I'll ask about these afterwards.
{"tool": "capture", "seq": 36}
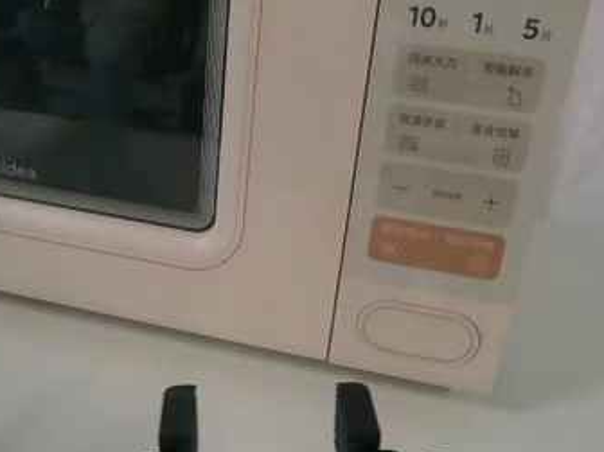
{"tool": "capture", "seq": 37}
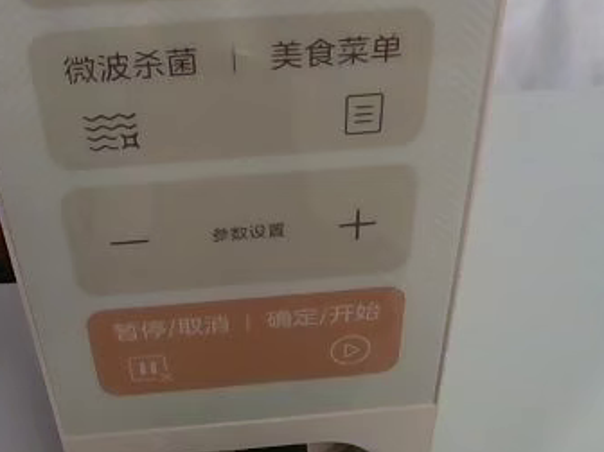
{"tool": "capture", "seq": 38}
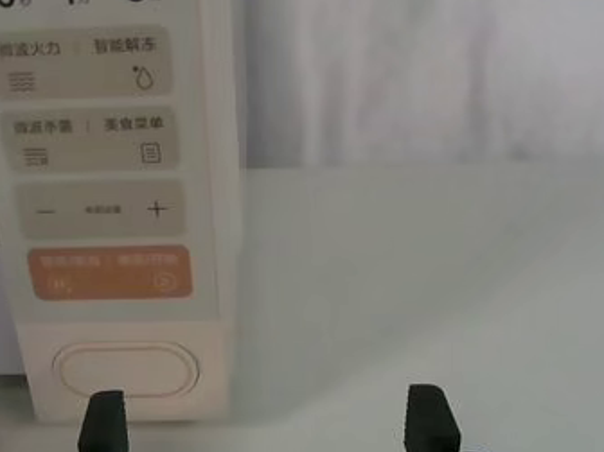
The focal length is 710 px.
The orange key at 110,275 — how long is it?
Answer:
5.9cm
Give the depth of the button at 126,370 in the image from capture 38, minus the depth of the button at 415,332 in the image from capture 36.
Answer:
-6.0cm
